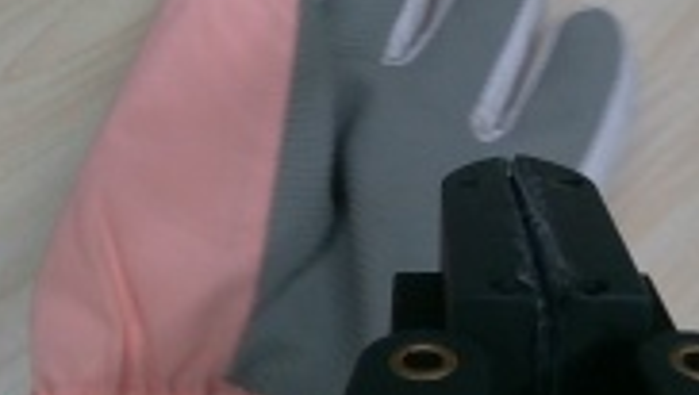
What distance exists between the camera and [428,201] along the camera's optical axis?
0.171 metres

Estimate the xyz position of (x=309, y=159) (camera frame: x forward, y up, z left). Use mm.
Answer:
(167, 8, 7)

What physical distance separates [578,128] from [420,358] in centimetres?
12.0

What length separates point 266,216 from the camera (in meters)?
0.161

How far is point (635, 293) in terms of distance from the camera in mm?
78

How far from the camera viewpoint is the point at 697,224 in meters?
0.207

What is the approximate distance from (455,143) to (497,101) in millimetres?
18

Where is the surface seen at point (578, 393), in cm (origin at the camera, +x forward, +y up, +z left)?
(7.8, -1.9, -2.2)

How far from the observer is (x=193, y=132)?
0.162 m

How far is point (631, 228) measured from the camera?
0.676ft

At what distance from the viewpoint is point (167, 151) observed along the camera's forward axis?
0.531 ft

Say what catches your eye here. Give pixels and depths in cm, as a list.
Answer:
- grey-palmed glove [393,120]: 18.1 cm

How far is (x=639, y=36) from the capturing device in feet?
0.767
